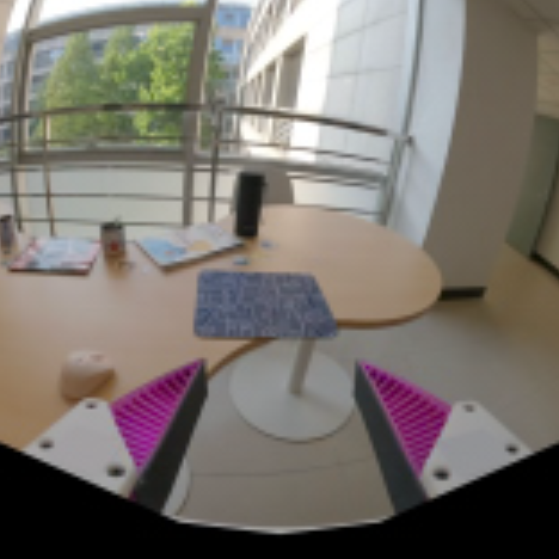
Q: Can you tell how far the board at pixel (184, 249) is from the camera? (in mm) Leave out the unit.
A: 862
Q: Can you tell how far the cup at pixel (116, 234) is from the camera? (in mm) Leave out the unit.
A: 748
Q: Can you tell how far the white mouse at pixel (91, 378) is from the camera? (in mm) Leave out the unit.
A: 412
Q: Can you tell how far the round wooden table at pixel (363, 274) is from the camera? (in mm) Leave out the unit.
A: 901
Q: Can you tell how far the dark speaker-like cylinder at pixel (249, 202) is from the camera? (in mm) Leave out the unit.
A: 958
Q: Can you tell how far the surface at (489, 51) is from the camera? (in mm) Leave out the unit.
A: 1317
